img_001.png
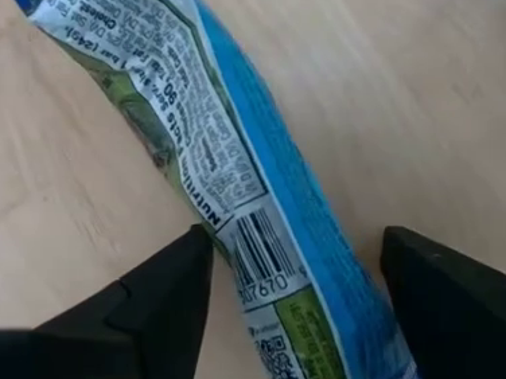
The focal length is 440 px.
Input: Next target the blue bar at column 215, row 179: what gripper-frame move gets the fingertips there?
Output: left: 19 mm / up: 24 mm / back: 17 mm
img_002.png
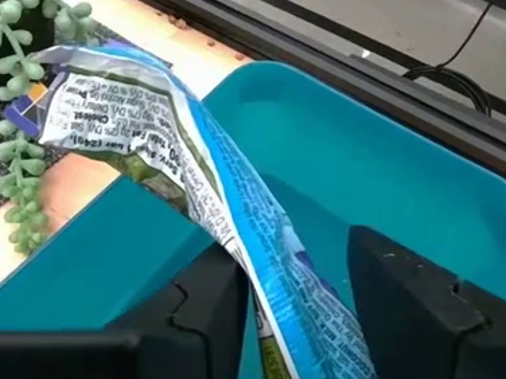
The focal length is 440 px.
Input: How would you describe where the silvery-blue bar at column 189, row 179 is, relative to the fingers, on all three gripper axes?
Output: left: 25 mm / up: 21 mm / back: 11 mm
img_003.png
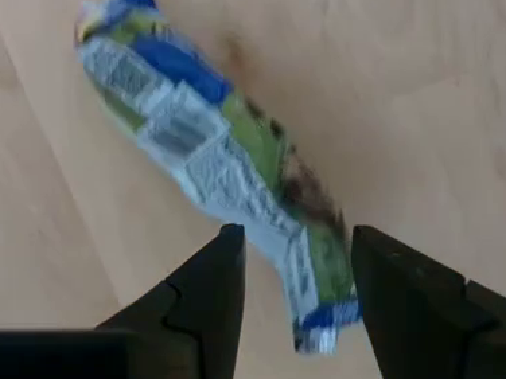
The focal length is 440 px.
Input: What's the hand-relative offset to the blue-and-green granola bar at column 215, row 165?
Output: left: 22 mm / up: 14 mm / forward: 17 mm
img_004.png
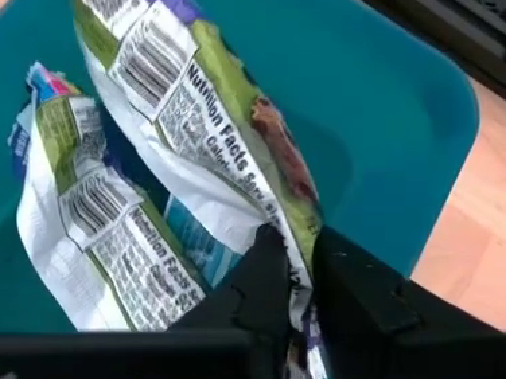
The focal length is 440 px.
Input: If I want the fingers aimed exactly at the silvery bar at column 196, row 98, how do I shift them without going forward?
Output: left: 26 mm / up: 34 mm
